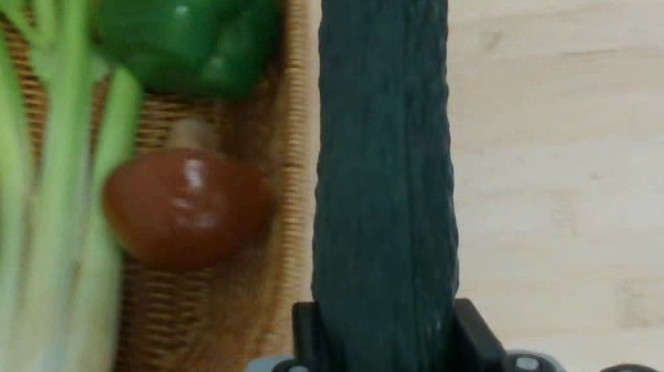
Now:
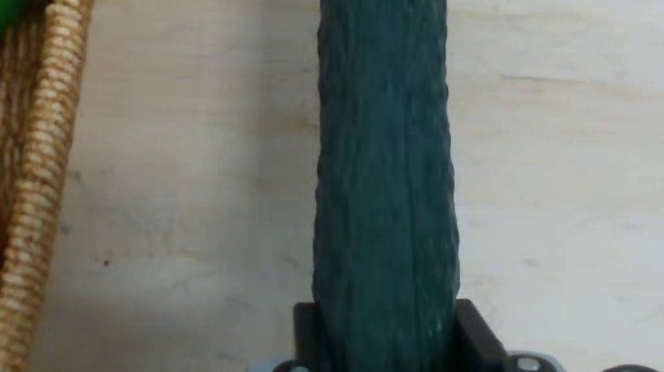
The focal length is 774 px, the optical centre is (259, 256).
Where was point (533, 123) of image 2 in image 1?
[589, 86]
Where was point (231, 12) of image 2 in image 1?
hidden
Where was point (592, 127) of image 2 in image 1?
[631, 83]
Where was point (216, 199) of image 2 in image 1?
hidden
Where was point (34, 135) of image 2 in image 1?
[290, 142]
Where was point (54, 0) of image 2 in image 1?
[289, 65]
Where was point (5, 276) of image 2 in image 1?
[289, 220]
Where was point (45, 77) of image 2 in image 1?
[291, 109]
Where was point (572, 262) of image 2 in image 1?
[626, 176]
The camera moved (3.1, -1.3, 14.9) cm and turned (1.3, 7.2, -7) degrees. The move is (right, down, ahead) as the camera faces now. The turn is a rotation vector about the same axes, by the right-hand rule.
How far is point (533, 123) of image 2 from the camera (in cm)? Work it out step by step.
Same point in image 1: (589, 86)
Lens distortion: small
Without the rotation = (589, 86) rotated by (-1.3, -7.2, 7) degrees = (494, 145)
Parallax in x = 494 - 533 = -39 px
Pixels from centre = 494 - 259 = 235 px
Depth = (focal length * move right - pixels from centre * move ahead) / parallax = (774 * 3.1 - 235 * 14.9) / (-39) = (2399.4 - 3501.5) / (-39) = -1102.1 / (-39) = 28.3 cm
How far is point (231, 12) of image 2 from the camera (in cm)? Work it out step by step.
Same point in image 1: hidden, so can't triangulate
Estimated depth ≈ 27.7 cm
